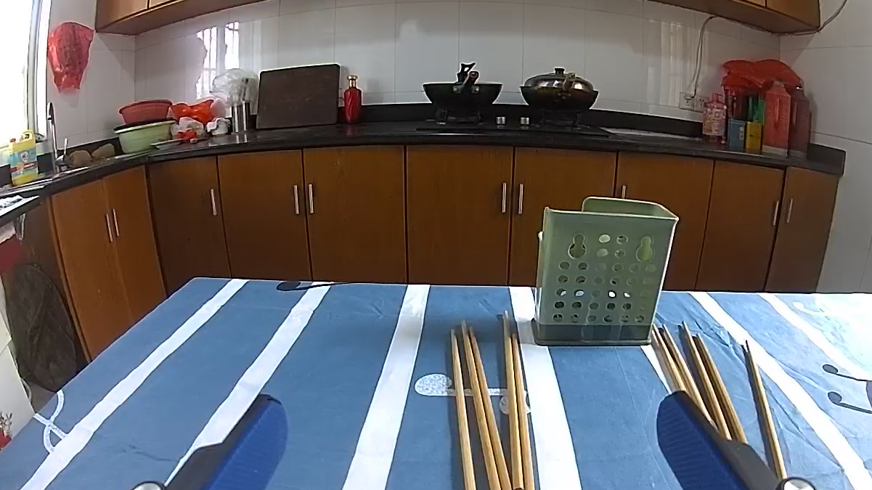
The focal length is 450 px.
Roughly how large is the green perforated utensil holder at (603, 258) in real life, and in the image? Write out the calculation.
Actual size ≈ 15.7 cm
Edge pixels: (600, 344), (610, 198)
Size in the image = √((610 − 600)² + (344 − 198)²) = 146 px
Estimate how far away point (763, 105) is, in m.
1.713
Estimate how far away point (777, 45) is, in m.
1.835
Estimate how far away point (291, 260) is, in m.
1.659
